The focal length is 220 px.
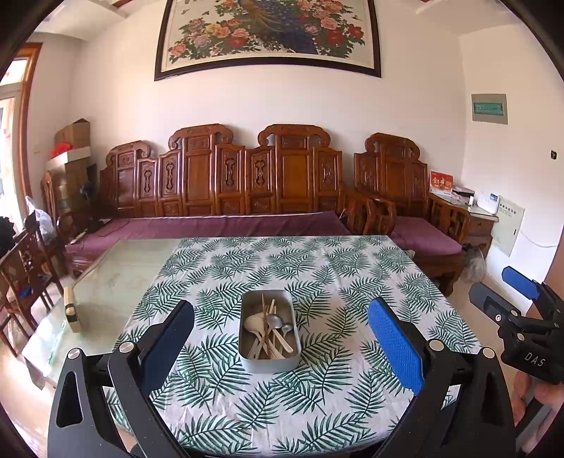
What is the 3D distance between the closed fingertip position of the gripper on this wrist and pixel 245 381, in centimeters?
34.1

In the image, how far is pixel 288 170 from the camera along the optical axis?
1492 millimetres

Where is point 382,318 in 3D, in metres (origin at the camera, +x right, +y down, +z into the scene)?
(0.051, 0.040, 0.097)

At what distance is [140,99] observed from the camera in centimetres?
123.7

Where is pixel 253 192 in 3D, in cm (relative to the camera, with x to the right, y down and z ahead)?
(-19.8, -34.1, 151.7)

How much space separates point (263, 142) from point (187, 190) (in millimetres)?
667

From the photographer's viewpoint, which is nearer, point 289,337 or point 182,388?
point 182,388

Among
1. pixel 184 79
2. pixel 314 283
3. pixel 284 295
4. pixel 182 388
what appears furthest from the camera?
pixel 184 79

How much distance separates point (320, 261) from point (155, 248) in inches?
27.34

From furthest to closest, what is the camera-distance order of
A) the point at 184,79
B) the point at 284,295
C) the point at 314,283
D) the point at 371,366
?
the point at 184,79 → the point at 314,283 → the point at 284,295 → the point at 371,366

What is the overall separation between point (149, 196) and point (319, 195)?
1.336 meters

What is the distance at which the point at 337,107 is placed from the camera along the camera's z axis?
1369 millimetres

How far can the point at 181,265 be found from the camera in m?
0.723

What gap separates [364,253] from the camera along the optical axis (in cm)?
82.0

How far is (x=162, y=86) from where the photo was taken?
121.9 cm

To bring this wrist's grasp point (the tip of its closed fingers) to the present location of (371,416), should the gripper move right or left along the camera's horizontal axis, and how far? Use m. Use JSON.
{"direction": "right", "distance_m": 0.165}

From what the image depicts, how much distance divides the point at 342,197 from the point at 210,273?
43.89 inches

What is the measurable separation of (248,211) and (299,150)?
1.877 ft

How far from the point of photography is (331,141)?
58.34 inches

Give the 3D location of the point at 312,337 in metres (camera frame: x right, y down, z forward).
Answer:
(0.071, 0.228, 0.466)

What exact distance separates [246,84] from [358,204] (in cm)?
118.0

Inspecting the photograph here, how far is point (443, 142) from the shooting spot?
1429 millimetres

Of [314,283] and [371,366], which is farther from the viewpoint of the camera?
[314,283]

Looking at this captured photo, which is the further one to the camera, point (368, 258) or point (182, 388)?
point (368, 258)

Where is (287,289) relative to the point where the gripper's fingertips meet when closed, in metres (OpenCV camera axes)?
(0.016, 0.111, 0.498)

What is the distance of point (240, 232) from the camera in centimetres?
124.6

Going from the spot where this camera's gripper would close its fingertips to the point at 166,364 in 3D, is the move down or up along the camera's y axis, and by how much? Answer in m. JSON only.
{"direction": "down", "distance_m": 0.021}
